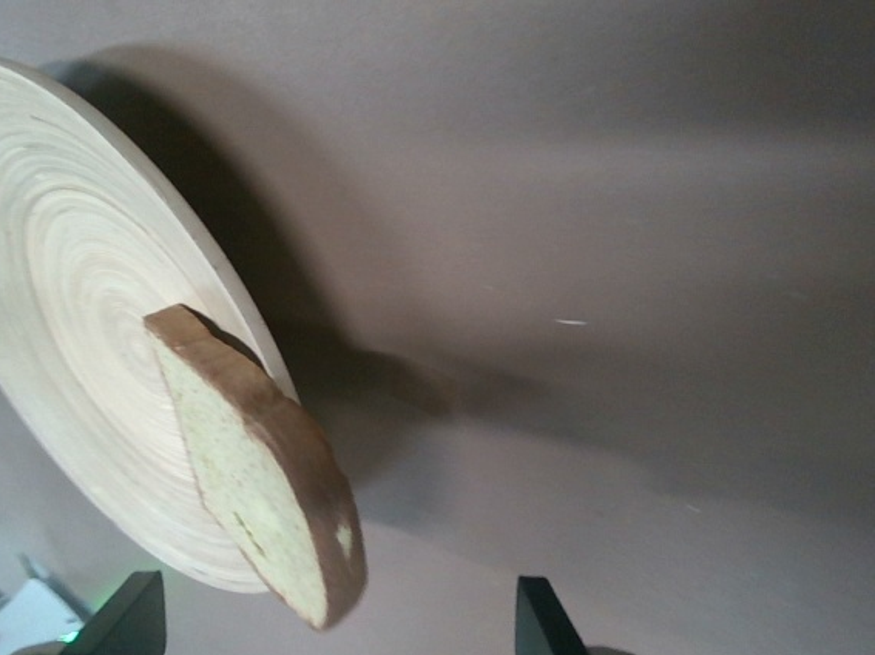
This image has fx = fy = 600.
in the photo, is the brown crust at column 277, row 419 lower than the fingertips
No
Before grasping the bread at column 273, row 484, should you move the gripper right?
No
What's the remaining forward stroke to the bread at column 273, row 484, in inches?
1.9 in
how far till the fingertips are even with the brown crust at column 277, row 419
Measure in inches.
1.8 in
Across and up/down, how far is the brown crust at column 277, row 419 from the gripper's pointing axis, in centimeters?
Left by 2.6 cm, up by 3.9 cm
